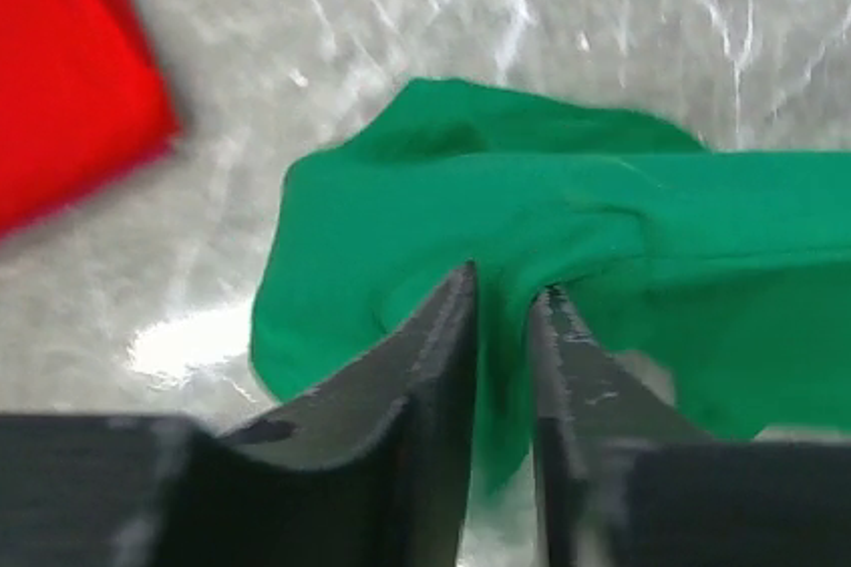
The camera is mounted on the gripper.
How far is the cloth located at (29, 89) from where the picture was taken? approx. 39.9 cm
so is the cloth located at (29, 89) left of the tool tip or what
Answer yes or no. yes
